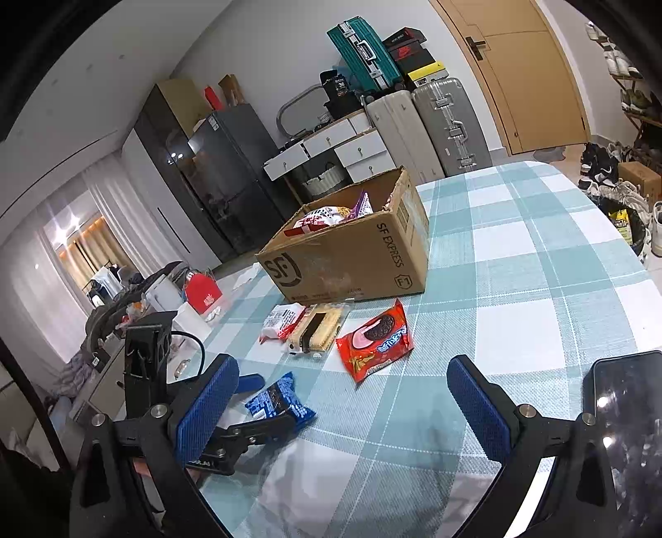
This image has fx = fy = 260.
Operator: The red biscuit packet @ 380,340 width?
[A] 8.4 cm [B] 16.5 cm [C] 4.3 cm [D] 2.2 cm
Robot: [C] 4.3 cm
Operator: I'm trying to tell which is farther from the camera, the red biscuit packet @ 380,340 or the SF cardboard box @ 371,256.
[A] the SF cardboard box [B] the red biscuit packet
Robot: [A] the SF cardboard box
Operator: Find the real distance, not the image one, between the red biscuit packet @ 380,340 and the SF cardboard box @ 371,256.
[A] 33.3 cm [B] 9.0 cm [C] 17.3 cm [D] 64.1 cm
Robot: [B] 9.0 cm
